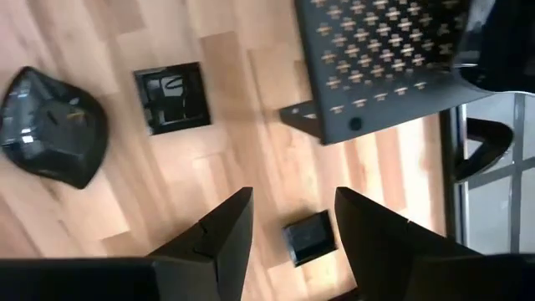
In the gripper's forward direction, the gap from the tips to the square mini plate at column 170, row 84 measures 17.0 centimetres.
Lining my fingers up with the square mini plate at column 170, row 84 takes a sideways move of 10.9 centimetres to the left.
